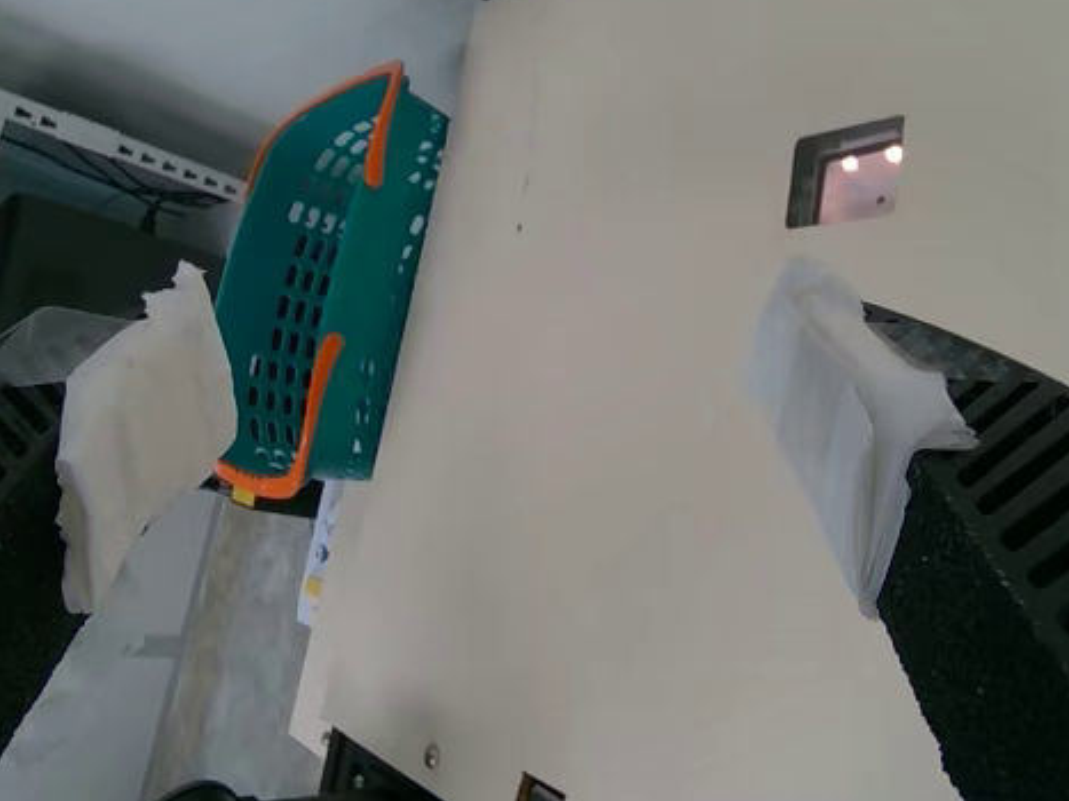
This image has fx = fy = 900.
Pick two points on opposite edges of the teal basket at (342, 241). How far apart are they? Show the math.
True size ~ 39.0 cm
Edges: (269, 500), (363, 78)
Size in pixels = sqrt((363 - 269)**2 + (500 - 78)**2) = 432 px
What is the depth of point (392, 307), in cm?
73.7
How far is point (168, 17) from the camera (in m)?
1.046
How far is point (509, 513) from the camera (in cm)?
57.7
